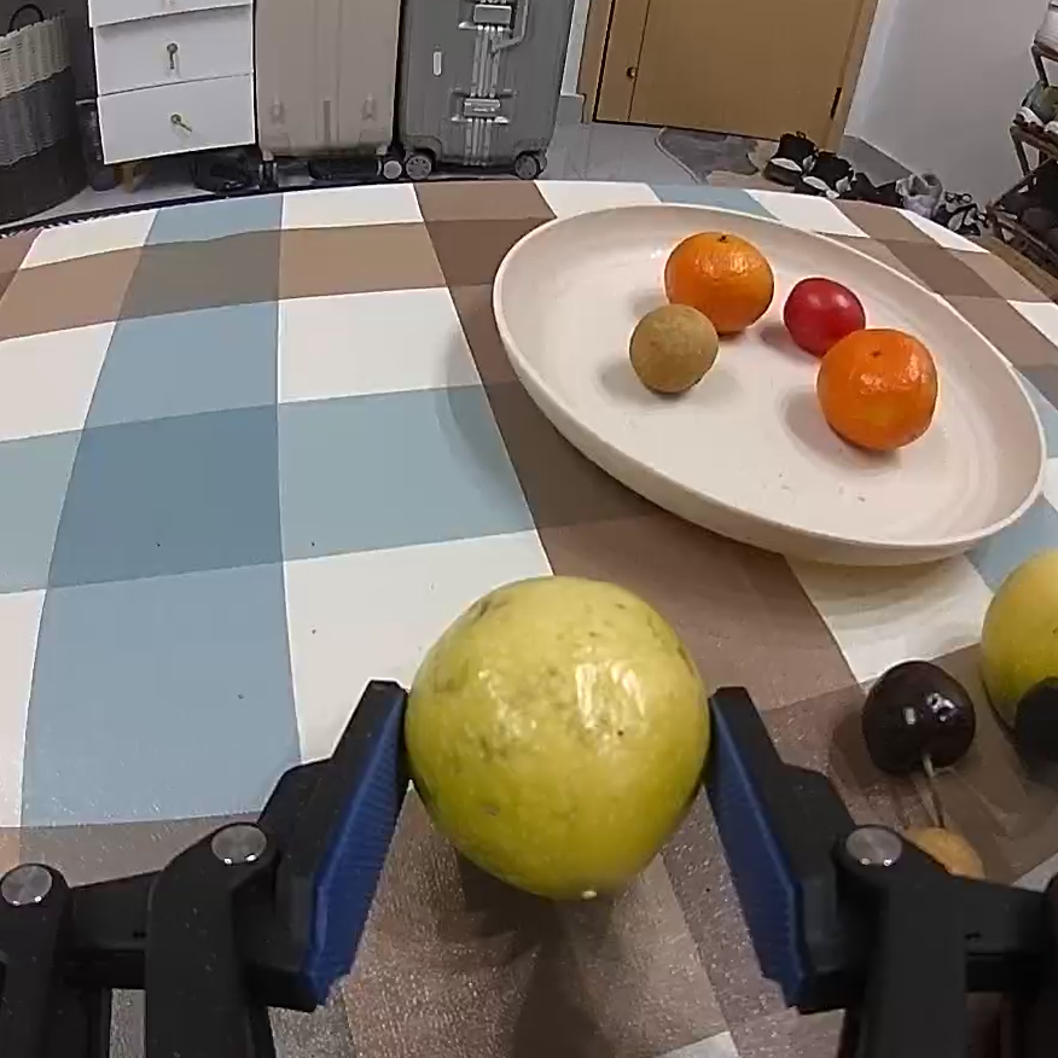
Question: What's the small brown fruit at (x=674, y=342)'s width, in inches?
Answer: 1.2 inches

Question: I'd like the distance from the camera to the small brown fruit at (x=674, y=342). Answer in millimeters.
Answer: 225 millimeters

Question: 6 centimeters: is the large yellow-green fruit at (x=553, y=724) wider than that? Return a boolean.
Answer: false

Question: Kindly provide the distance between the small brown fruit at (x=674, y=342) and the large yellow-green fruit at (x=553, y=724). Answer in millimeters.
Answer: 156 millimeters

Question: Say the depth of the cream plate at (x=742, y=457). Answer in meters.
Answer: 0.222 meters

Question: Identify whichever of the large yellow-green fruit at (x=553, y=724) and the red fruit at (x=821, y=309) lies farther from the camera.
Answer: the red fruit

